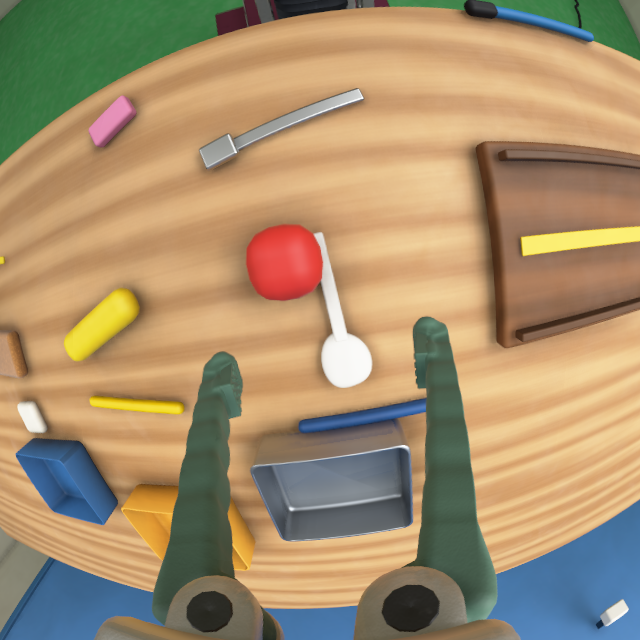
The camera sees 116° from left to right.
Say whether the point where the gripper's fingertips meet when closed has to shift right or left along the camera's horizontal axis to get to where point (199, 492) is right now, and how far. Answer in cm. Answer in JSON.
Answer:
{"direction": "left", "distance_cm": 3.6}

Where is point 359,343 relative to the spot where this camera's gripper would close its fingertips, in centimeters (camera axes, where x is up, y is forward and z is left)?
(0.0, 8.4, -3.0)

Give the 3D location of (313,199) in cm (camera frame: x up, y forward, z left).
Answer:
(9.5, 23.5, 0.5)

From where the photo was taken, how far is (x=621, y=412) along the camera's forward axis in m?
0.289

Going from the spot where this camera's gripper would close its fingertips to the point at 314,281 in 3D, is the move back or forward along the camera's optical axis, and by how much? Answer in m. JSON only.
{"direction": "forward", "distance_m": 0.040}

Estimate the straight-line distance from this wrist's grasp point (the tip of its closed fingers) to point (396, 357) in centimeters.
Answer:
11.8

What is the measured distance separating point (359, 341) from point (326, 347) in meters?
0.028

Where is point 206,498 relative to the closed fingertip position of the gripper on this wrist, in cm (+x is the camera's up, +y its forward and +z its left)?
(-2.8, -10.2, 3.3)

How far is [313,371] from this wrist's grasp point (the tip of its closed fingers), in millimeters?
106

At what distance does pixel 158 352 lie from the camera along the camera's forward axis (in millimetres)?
275

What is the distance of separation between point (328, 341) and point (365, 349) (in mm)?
31

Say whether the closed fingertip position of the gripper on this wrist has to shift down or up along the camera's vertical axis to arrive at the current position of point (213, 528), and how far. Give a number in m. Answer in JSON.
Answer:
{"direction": "down", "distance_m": 0.031}

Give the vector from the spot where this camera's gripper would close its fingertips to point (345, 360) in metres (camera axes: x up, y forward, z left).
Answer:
(-0.014, 0.085, -0.018)

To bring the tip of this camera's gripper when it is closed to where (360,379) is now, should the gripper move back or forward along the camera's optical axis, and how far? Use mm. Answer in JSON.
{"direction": "forward", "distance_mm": 91}

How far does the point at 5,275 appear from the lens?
0.256 meters

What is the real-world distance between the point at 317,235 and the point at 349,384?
126 mm

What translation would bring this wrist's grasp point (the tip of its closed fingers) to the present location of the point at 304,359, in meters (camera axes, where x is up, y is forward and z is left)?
(-0.015, 0.100, 0.016)

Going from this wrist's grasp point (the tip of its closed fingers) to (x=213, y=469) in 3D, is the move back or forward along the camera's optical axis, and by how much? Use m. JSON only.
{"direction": "back", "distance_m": 0.090}

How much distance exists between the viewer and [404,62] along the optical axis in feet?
0.650

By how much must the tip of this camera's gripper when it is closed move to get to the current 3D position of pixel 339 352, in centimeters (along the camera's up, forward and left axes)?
(-0.7, 8.4, -1.3)
